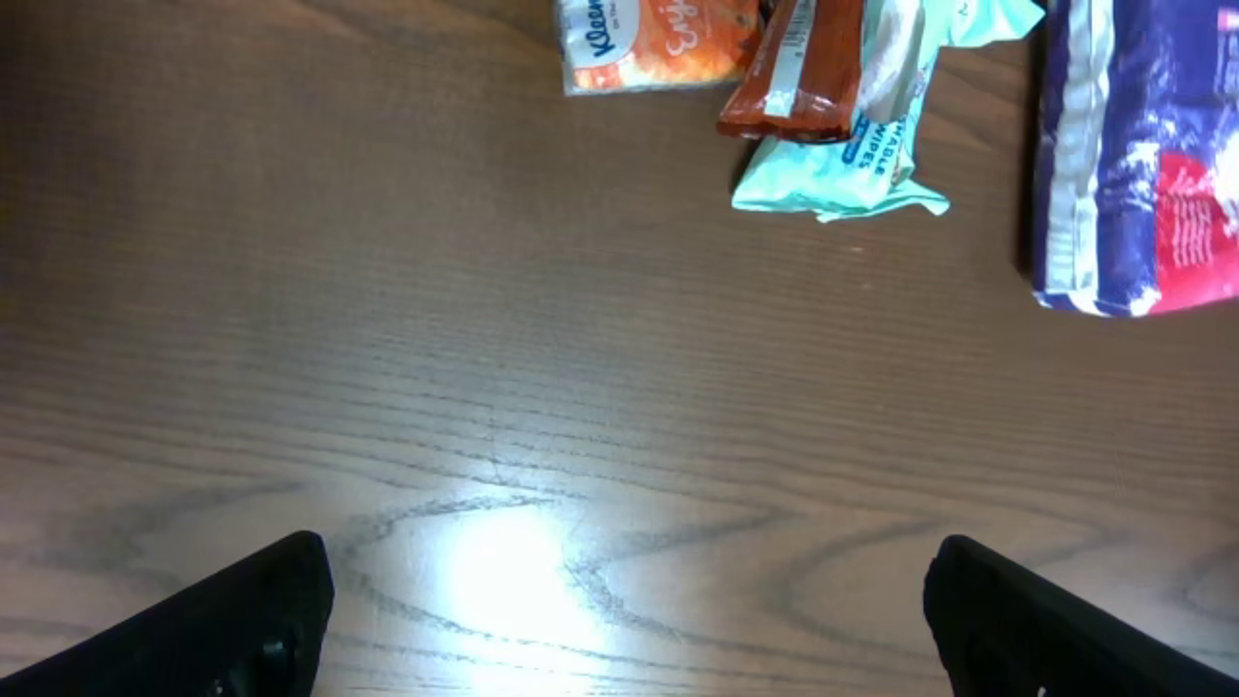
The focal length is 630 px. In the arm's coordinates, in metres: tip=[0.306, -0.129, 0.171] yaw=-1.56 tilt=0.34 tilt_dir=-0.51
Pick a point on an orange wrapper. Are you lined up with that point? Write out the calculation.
Orange wrapper: pixel (643, 45)
Where the gripper would land: (550, 358)
Offset right in the picture ≈ 0.032 m
Offset up in the picture ≈ 0.118 m
Picture right, in the arm's axes = (cos(yaw), sin(yaw)) = (cos(-1.56), sin(-1.56)) = (0.011, -1.000)
Picture up, in the arm's axes = (-sin(yaw), cos(yaw)) = (1.000, 0.011)
Move = offset right * picture right + offset up * picture up = 0.032 * (0.011, -1.000) + 0.118 * (1.000, 0.011) = (0.118, -0.031) m
Target = tip + move = (0.306, -0.129) + (0.118, -0.031) = (0.424, -0.160) m
Distance to move = sqrt(0.118^2 + (-0.031)^2) = 0.122 m
Lined up (within 0.02 m)? 0.122 >= 0.02, so no
